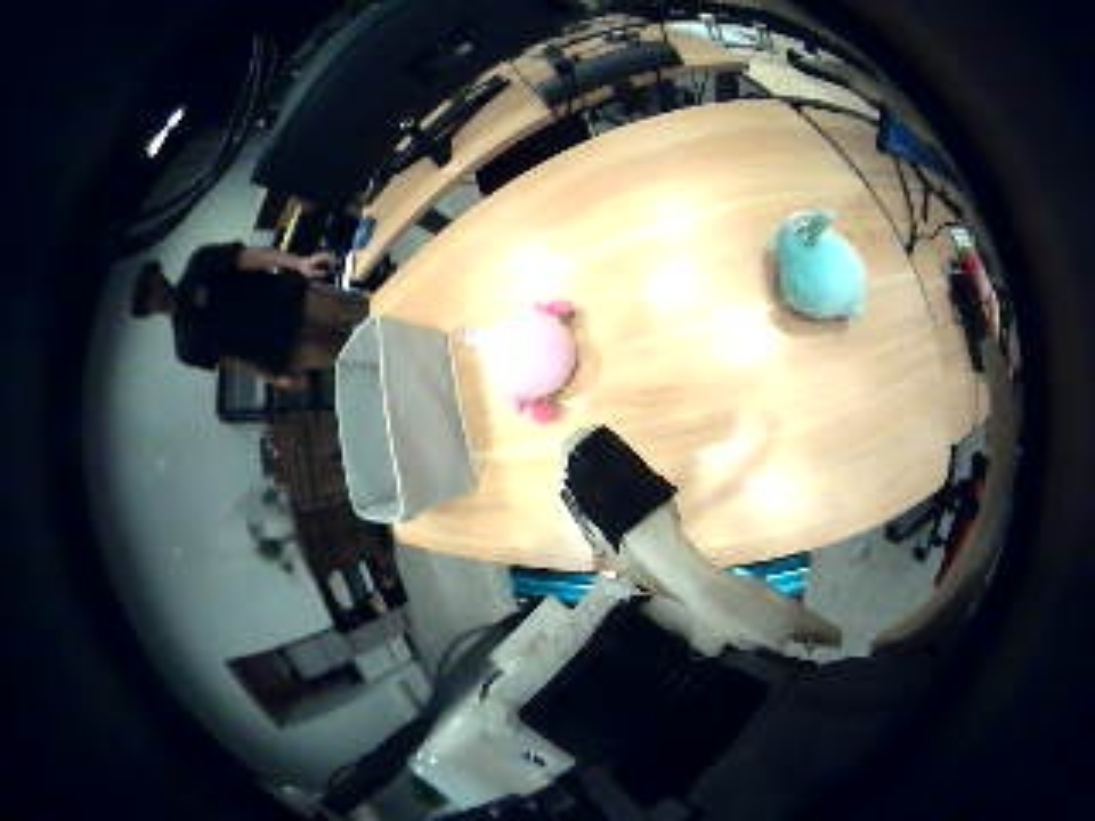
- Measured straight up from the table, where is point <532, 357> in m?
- 0.085m
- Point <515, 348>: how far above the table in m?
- 0.094m
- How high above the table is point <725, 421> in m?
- 0.000m
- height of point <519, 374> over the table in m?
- 0.086m
